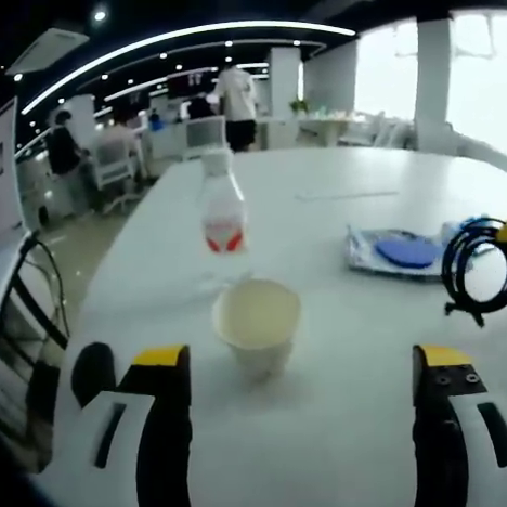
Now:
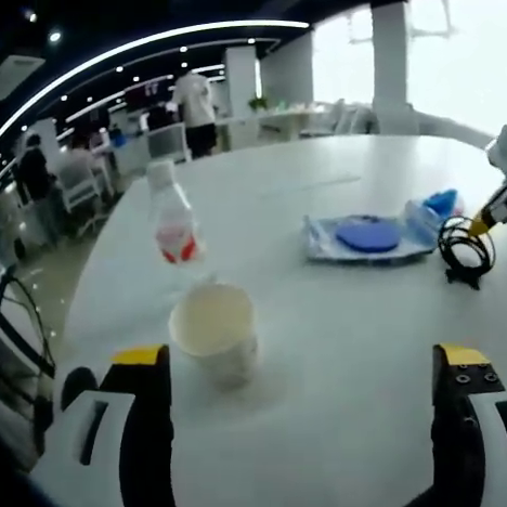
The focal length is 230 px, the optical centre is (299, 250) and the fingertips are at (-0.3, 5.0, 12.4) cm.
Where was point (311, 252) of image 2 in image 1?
[351, 261]
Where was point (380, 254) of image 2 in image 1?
[416, 270]
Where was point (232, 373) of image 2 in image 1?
[268, 368]
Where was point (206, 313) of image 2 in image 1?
[252, 306]
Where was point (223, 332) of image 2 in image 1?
[270, 326]
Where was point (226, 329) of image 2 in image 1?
[272, 324]
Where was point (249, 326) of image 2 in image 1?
[296, 324]
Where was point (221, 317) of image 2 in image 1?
[268, 312]
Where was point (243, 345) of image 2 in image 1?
[287, 342]
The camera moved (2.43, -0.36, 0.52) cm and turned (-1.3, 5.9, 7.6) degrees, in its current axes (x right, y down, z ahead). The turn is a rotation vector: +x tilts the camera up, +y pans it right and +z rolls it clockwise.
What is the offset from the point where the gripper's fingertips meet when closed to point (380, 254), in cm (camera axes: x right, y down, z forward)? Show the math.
Same point in image 1: (416, 270)
Lens distortion: too large to triangulate
Depth by eye ≈ 32.6 cm
Right of the camera ≈ 12.1 cm
Down from the camera ≈ 0.5 cm
From the fingertips = (right, down, depth) − fingertips = (12.1, 0.5, 32.6) − (-0.3, 5.0, 12.4) = (12.4, -4.5, 20.2) cm
Is that point where the fingertips would close? no
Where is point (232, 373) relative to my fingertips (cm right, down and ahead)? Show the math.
Same point in image 1: (268, 368)
Lens distortion: too large to triangulate
Depth by eye ≈ 17.3 cm
Right of the camera ≈ -5.8 cm
Down from the camera ≈ 10.6 cm
From the fingertips = (right, down, depth) − fingertips = (-5.8, 10.6, 17.3) − (-0.3, 5.0, 12.4) = (-5.5, 5.6, 4.9) cm
Is that point where the fingertips would close? no
